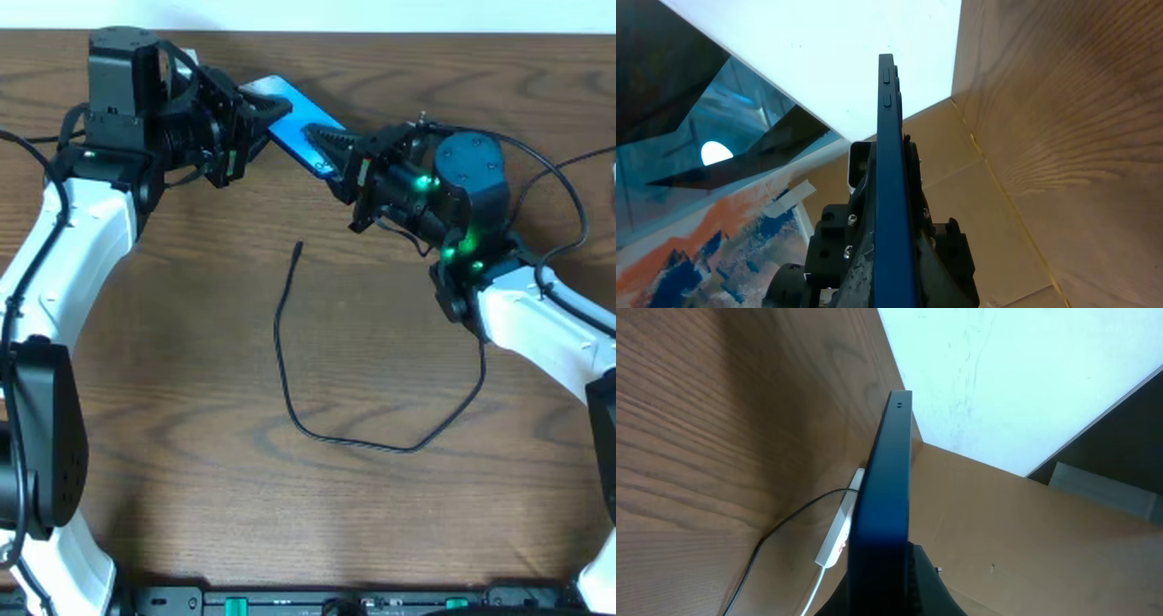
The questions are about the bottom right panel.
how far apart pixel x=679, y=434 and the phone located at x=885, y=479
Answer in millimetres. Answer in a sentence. The real-world distance between pixel x=679, y=434 and the phone located at x=885, y=479 is approximately 220 millimetres.
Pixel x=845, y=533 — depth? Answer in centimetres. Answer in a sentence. Pixel x=845, y=533 is at a depth of 56.2 centimetres.
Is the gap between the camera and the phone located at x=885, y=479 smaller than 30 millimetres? No.
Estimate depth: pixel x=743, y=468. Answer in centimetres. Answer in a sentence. From the viewpoint of this photo, pixel x=743, y=468 is 29.2 centimetres away.
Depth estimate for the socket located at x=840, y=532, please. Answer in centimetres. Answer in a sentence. The distance between the lens and the socket located at x=840, y=532 is 53.8 centimetres.
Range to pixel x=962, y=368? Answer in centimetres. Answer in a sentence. The distance from the camera to pixel x=962, y=368 is 47.1 centimetres.
